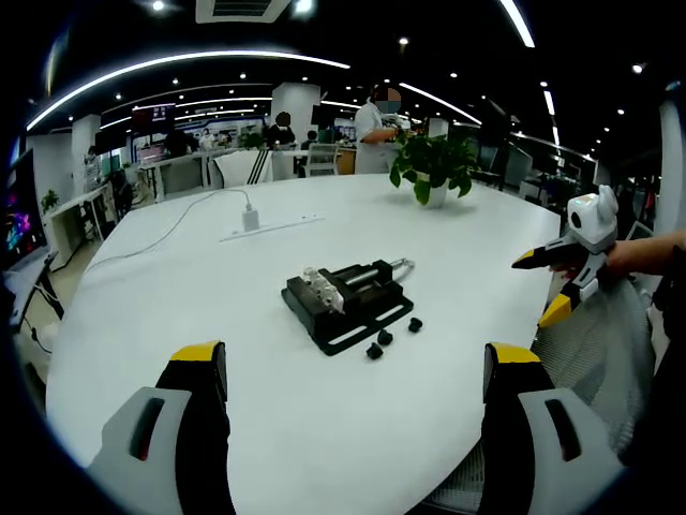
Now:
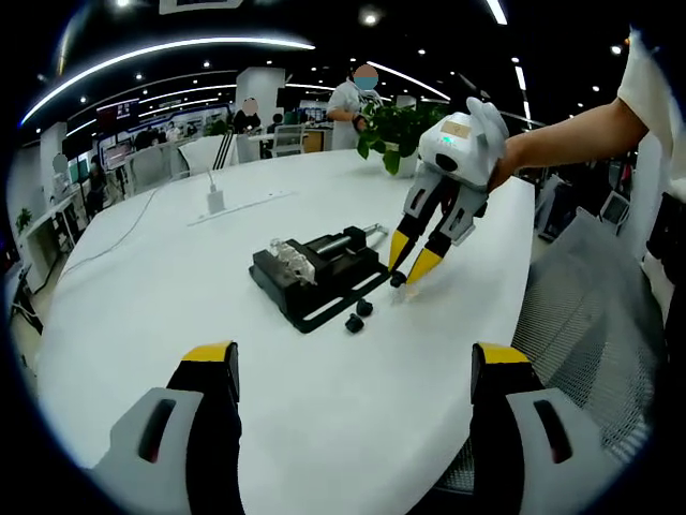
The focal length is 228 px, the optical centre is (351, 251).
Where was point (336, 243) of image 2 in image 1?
[364, 275]
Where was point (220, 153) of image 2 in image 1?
[255, 169]
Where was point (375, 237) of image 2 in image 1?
[401, 271]
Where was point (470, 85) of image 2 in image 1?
[499, 110]
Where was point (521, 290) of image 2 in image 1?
[534, 328]
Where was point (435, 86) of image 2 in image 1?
[467, 110]
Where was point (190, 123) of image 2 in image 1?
[225, 132]
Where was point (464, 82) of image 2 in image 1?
[494, 107]
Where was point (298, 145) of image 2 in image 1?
[331, 164]
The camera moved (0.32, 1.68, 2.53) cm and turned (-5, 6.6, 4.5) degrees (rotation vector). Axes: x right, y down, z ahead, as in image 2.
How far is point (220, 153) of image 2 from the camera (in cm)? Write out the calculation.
In image 1: (255, 169)
Lens distortion: too large to triangulate
Depth ≈ 100.7 cm
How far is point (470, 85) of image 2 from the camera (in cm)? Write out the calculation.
In image 1: (499, 110)
Lens distortion: too large to triangulate
Depth ≈ 162.1 cm
